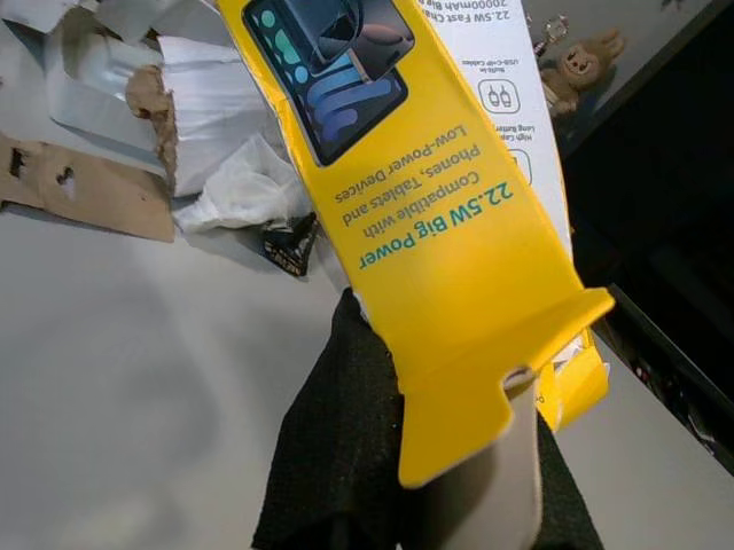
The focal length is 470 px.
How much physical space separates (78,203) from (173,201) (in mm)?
55

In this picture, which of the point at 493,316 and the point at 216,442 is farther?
the point at 216,442

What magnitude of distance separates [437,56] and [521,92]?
0.183ft

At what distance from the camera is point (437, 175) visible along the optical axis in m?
0.085

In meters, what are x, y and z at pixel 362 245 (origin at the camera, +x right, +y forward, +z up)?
(-0.001, 0.086, 0.004)

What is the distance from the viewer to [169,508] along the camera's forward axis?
0.548 ft

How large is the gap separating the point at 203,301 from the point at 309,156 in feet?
0.563

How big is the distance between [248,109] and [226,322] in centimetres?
12.2

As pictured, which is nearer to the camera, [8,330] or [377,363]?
[377,363]

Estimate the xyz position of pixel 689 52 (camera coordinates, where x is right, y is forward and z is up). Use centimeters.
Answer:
(63.1, 89.7, 42.3)

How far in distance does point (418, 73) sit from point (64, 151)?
0.779 feet

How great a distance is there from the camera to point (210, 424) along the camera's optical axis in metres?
0.198

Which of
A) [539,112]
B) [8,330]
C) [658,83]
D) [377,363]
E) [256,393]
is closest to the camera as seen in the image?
[377,363]

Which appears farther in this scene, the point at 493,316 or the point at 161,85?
the point at 161,85

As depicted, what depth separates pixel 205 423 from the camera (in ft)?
0.648

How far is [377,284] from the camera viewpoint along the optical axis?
0.271 feet

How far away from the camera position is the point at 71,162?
0.809 ft

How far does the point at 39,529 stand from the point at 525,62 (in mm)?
204

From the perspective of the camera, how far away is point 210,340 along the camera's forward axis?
22.7 centimetres

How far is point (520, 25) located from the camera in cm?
13.8

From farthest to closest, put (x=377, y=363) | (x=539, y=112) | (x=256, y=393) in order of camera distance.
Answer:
(x=256, y=393), (x=539, y=112), (x=377, y=363)

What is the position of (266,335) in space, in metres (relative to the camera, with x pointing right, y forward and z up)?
(-0.055, 0.254, -0.036)

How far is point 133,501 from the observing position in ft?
0.530
